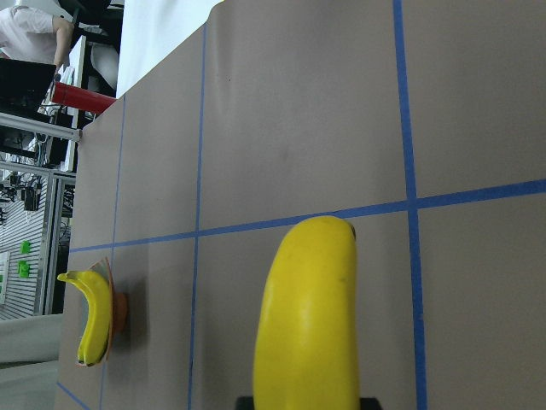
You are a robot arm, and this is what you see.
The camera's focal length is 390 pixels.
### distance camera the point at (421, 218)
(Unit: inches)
14.5 inches.

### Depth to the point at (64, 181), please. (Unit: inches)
71.4 inches.

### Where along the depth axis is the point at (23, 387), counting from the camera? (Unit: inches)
61.9 inches.

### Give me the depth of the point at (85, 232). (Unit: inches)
45.4 inches.

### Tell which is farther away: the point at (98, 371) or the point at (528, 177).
The point at (98, 371).

